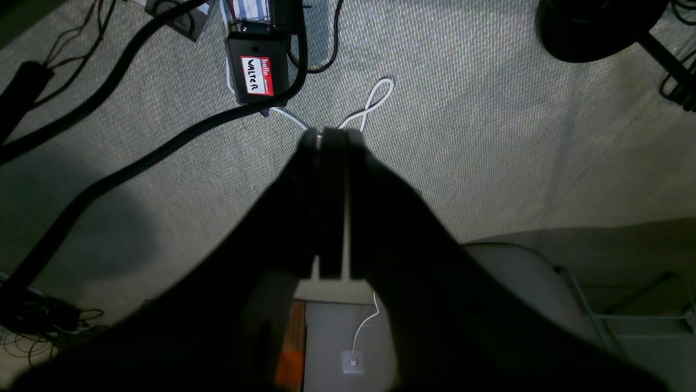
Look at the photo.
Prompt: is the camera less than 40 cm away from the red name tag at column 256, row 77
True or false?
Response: False

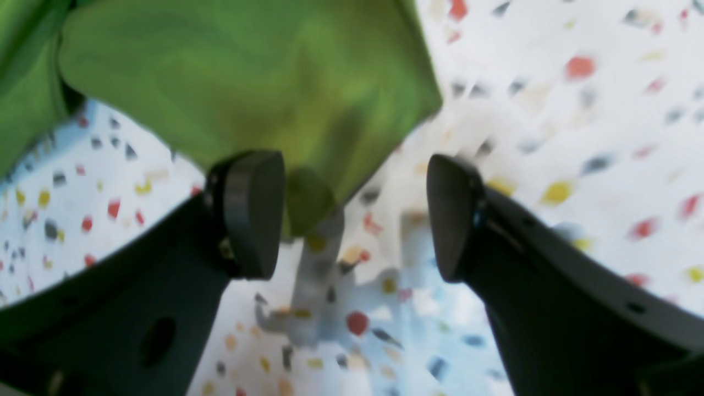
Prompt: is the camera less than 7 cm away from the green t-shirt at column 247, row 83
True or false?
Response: False

